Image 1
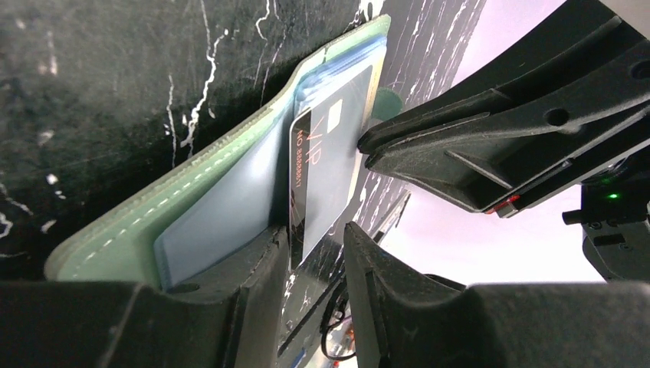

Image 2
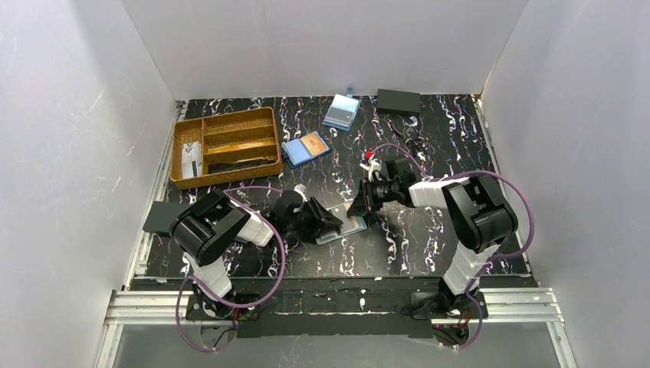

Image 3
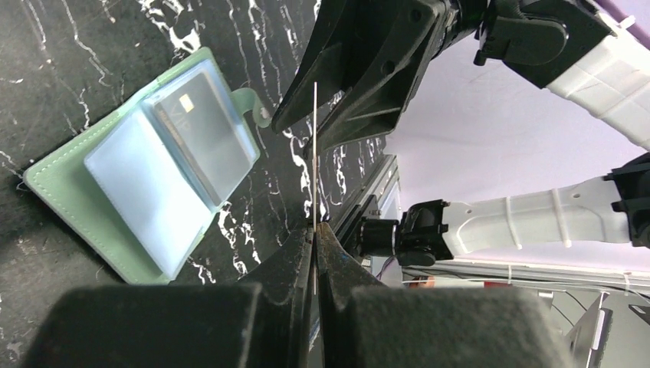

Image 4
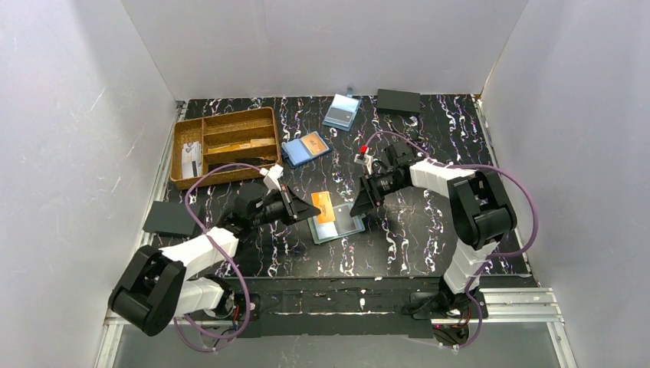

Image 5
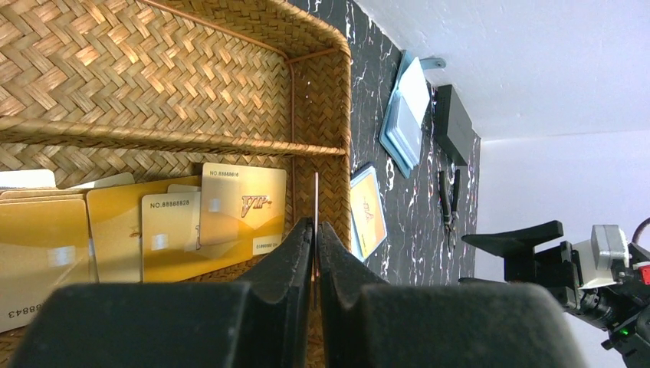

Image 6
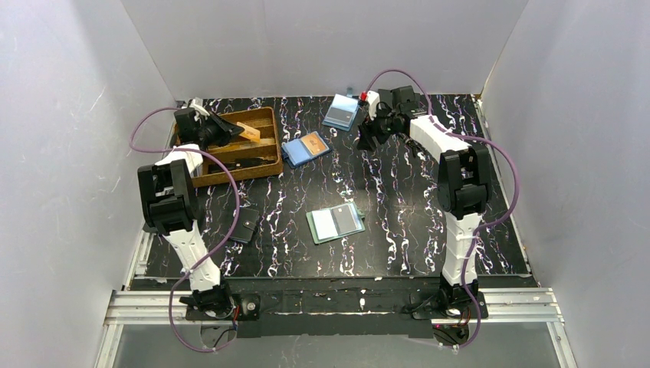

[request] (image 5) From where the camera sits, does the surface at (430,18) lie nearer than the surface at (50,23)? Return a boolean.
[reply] false
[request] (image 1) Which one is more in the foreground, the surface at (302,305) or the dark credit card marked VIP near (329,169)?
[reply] dark credit card marked VIP near (329,169)
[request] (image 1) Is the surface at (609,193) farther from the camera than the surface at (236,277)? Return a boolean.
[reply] true
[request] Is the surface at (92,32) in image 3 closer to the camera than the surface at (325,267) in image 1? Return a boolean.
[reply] true
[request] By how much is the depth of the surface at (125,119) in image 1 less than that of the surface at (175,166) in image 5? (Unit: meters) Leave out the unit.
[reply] 0.145
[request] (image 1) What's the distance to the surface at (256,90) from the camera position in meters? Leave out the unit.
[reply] 0.095
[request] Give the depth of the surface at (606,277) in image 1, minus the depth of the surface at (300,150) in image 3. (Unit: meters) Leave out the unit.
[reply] -0.148
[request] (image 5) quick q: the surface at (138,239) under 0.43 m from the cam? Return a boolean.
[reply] true
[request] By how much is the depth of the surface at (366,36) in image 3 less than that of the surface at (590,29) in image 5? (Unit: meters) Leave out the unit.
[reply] 0.166
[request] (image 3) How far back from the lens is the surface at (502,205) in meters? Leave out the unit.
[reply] 0.431
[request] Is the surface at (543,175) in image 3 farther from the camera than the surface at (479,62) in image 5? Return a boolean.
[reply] true
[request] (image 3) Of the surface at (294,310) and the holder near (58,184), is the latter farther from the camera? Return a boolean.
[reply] true
